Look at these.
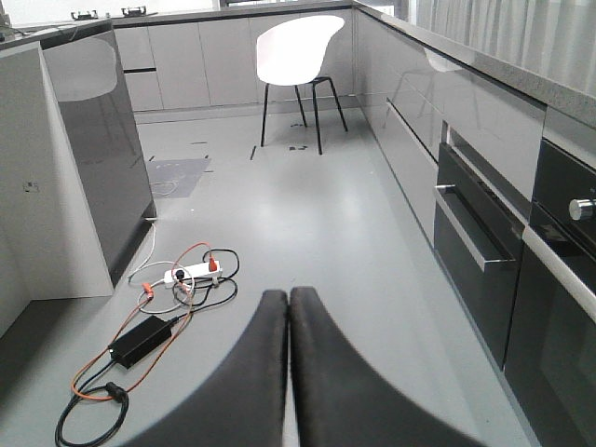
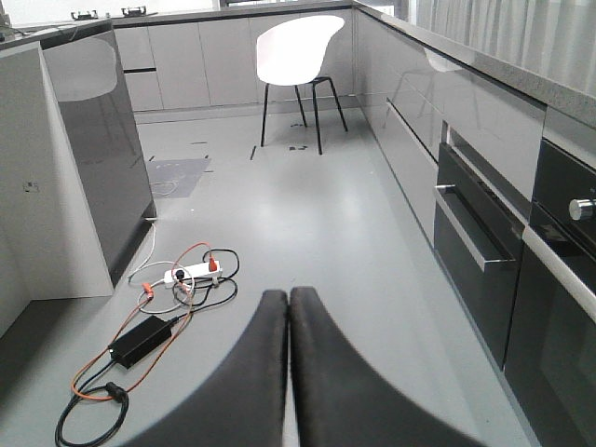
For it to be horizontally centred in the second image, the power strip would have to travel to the right.
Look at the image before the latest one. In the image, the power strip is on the left.
